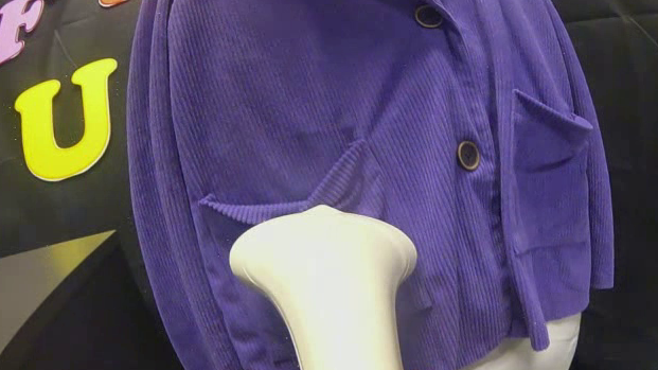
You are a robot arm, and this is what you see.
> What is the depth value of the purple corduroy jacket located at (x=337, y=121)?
Close to 23.8 cm.
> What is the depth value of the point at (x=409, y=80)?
Close to 24.1 cm.
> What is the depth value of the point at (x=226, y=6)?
Close to 21.5 cm.
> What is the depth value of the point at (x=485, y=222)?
Close to 24.3 cm.
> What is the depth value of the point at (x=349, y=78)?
Close to 24.0 cm.
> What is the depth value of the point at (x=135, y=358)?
Close to 22.1 cm.
